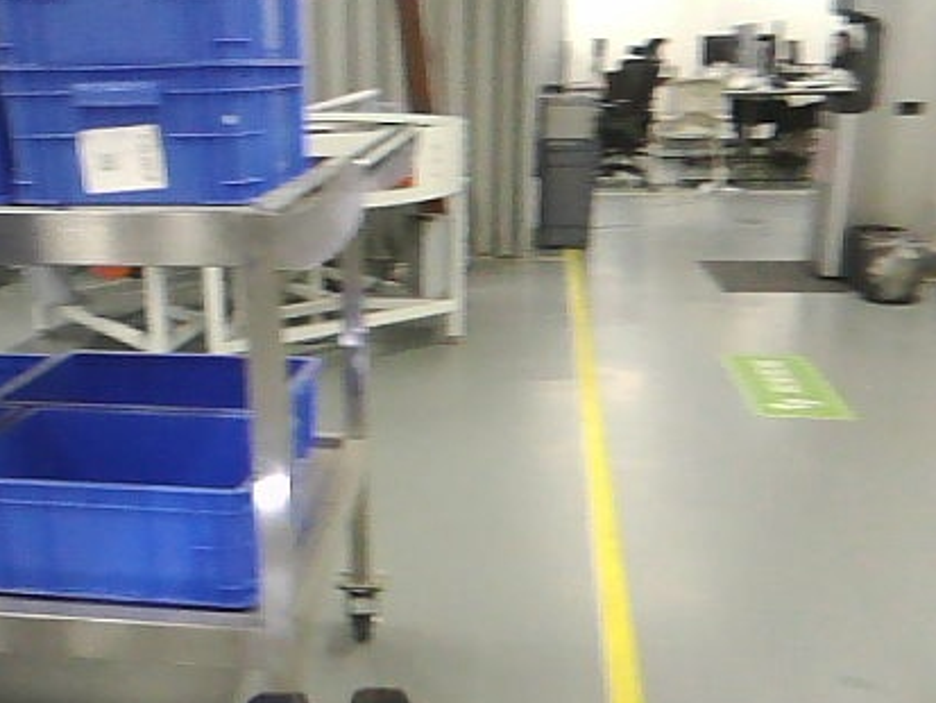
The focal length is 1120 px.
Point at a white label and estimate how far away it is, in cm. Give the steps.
Pixel: (123, 157)
Opposite edges: (79, 163), (165, 156)
Span in the image = √((165 - 79)² + (163 - 156)²) = 86 px
True span ≈ 10.9 cm
Depth = focal length × true span / span in the image = 1120 × 10.9 / 86 = 142.0 cm
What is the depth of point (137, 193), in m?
1.39
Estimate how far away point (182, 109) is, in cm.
133.9
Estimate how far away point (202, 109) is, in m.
1.34
